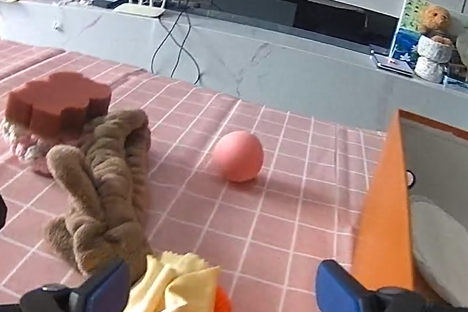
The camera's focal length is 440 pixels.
The span of the pink ball @ x=237, y=153 from edge to edge is 51 millimetres.
The distance from the camera to the pink ball @ x=237, y=153 is 429 millimetres.
Seen from the camera, the yellow cloth @ x=171, y=304 lies at a depth of 232 millimetres.
